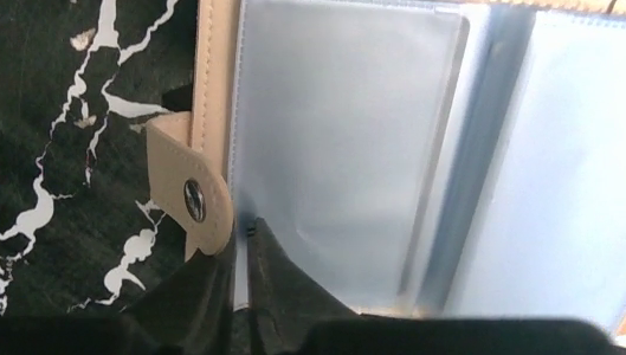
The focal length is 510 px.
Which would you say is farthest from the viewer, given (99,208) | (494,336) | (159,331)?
(99,208)

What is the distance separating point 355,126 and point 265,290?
0.063 metres

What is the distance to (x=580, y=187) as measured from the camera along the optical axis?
147 millimetres

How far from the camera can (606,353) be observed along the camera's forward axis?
0.035 meters

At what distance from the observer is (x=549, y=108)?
0.136 meters

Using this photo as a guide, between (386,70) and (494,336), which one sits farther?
(386,70)

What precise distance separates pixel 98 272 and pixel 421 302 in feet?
0.341

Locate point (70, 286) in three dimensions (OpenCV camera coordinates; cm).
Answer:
(-8.2, 3.7, 16.5)

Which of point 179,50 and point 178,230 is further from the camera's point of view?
point 178,230

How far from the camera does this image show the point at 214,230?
5.00 inches

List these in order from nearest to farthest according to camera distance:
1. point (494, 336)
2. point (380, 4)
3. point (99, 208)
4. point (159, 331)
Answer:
point (494, 336) → point (159, 331) → point (380, 4) → point (99, 208)

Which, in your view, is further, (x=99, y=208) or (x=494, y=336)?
(x=99, y=208)

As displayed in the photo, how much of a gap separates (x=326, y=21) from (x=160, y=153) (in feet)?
0.189

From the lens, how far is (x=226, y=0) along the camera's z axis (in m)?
0.126

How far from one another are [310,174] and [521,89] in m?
0.057

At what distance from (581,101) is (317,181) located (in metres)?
0.069

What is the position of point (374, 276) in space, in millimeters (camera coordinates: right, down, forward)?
(18, 30, 160)

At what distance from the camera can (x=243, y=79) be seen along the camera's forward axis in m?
0.133

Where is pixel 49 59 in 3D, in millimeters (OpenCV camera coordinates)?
(-73, -33, 133)

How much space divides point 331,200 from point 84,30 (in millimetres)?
83

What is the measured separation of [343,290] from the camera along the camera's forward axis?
0.162 m

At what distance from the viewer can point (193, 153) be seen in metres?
0.135

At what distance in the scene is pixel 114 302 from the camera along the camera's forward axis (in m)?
0.169
